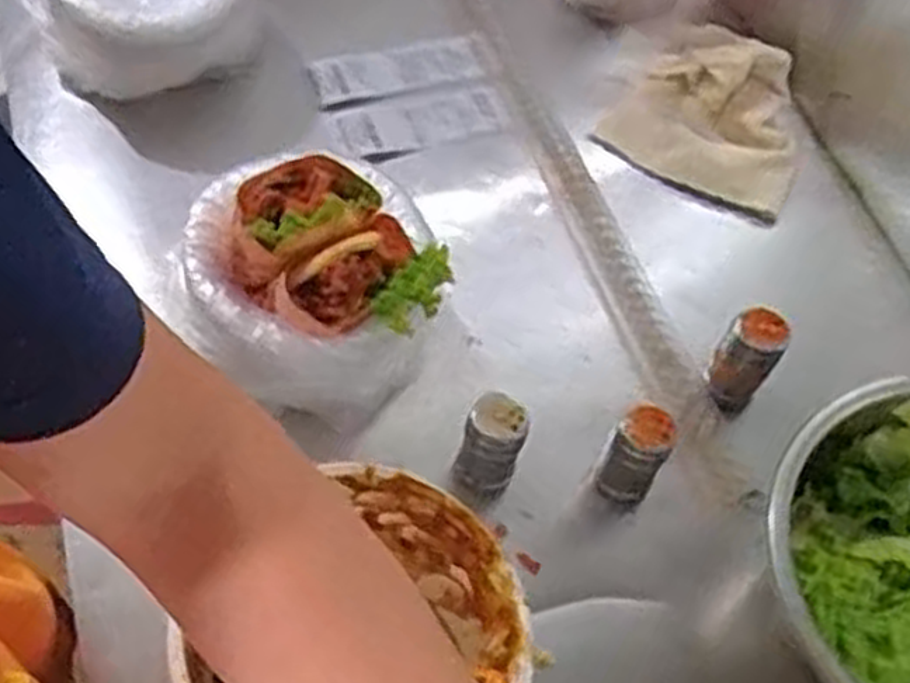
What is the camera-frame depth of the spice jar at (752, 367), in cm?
78.9
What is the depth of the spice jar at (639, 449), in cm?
74.5
